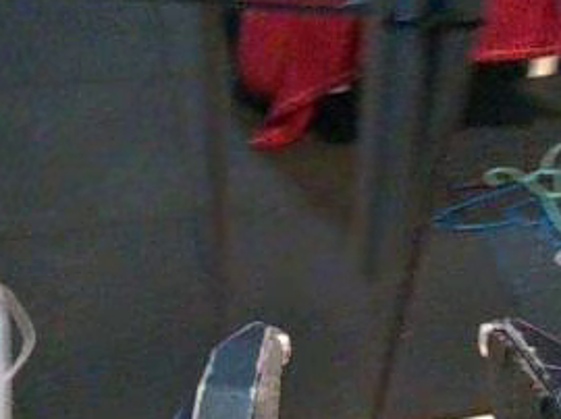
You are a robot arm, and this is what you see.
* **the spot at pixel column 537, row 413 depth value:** 0.09 meters
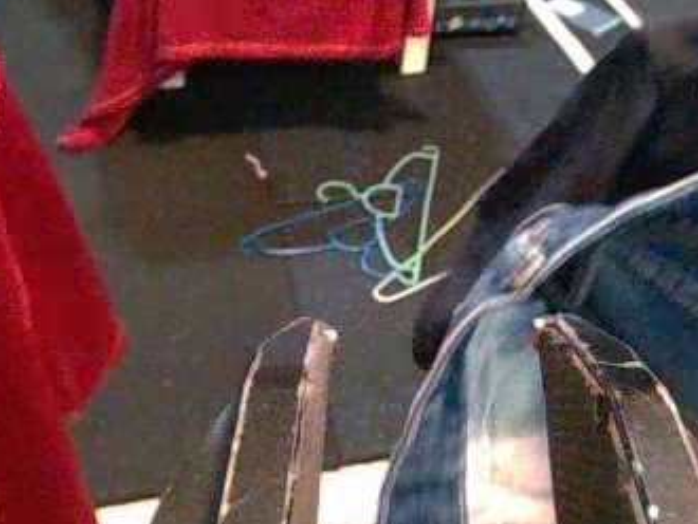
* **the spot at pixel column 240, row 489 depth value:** 0.08 meters
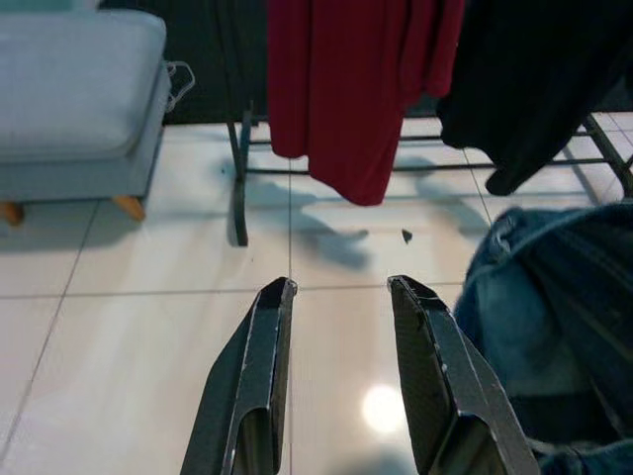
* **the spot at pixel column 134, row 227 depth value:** 1.07 meters
